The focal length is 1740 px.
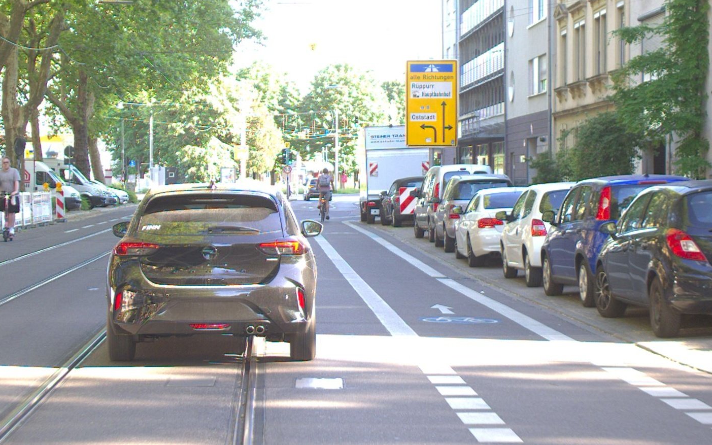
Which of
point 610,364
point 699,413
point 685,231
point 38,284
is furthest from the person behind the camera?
point 38,284

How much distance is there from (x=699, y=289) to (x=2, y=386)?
680 cm

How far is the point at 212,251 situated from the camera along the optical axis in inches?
520

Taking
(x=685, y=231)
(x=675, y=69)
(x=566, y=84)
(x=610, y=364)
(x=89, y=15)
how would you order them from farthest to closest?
(x=89, y=15), (x=566, y=84), (x=675, y=69), (x=685, y=231), (x=610, y=364)

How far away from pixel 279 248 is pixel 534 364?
2.38 m

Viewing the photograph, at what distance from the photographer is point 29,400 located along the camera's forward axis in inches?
460

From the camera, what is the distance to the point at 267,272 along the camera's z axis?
1318cm

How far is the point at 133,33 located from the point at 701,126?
138ft

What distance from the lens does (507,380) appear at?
42.6 feet

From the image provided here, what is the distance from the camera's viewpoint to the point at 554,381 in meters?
13.0

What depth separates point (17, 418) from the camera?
10854 millimetres

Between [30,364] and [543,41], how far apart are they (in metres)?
57.8

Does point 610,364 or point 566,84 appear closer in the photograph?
point 610,364

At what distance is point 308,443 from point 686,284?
7082 millimetres

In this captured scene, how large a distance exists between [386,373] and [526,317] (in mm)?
5886

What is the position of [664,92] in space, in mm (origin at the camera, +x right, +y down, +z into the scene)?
(7233, -3032, 40951)

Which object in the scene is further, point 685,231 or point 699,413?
point 685,231

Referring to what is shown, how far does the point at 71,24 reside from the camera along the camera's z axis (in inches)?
2975

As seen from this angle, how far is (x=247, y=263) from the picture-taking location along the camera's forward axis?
13223 millimetres

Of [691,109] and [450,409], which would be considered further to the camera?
[691,109]

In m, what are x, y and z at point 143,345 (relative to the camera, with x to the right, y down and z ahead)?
(-1.66, 0.96, 13.55)

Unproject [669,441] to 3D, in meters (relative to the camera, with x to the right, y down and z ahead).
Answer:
(1.82, 1.26, 10.19)

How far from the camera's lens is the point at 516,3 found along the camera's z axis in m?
78.2
